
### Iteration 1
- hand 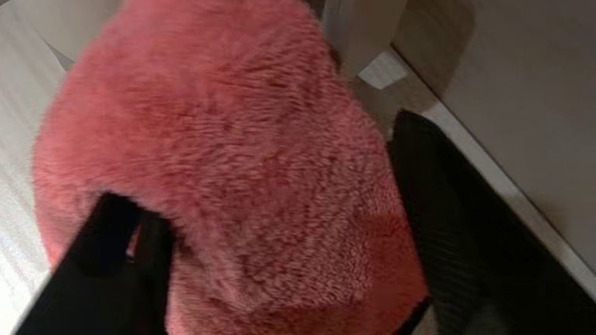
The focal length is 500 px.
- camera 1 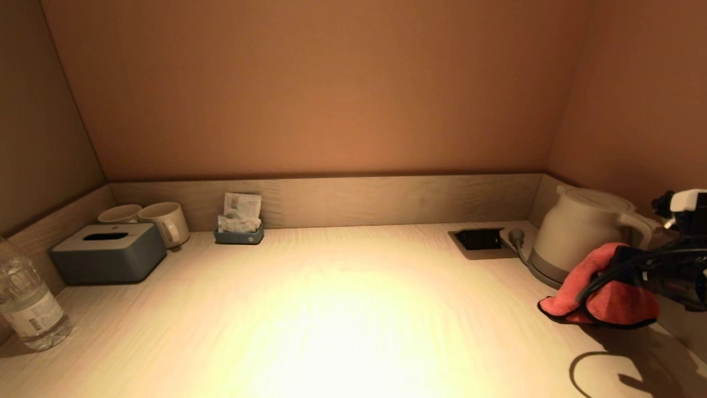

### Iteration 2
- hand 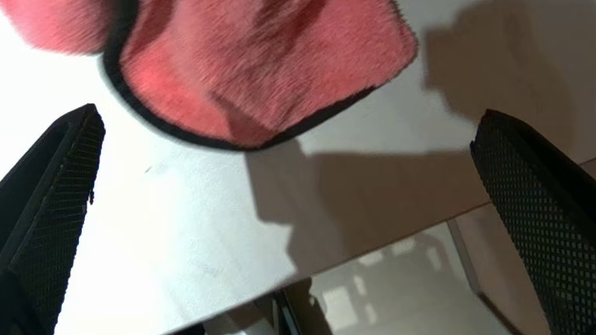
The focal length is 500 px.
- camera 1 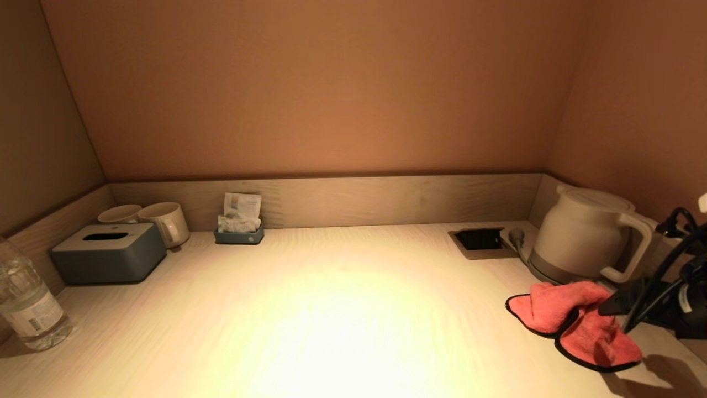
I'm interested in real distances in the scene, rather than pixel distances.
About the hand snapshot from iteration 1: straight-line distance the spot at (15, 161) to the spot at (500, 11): 23.7 cm
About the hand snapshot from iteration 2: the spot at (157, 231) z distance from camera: 23.5 cm
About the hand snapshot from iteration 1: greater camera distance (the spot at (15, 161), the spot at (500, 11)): The spot at (15, 161)
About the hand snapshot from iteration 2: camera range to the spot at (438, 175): 23.2 cm
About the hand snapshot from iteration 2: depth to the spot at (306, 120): 22.3 cm
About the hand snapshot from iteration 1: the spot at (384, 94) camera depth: 26.0 cm
